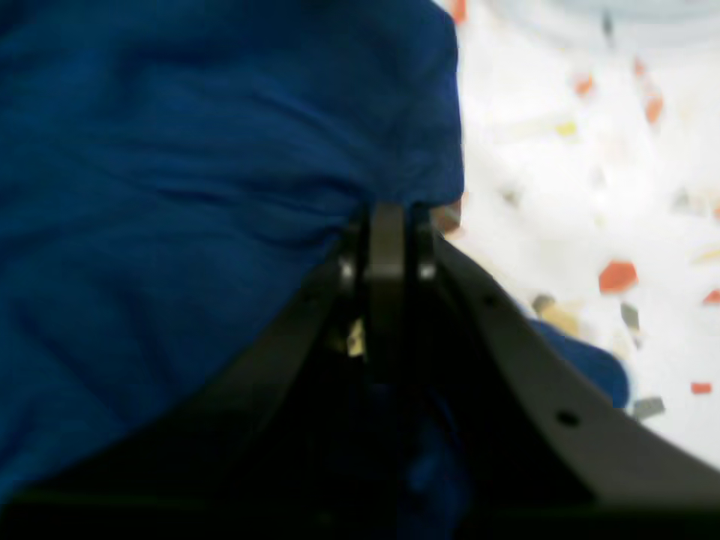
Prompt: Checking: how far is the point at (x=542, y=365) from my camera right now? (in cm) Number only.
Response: 6.5

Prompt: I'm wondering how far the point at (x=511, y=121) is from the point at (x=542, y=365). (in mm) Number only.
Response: 97

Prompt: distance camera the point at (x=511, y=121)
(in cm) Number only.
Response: 13.3

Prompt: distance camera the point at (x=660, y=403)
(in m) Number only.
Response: 0.132

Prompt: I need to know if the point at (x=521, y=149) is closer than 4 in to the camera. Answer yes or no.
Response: no

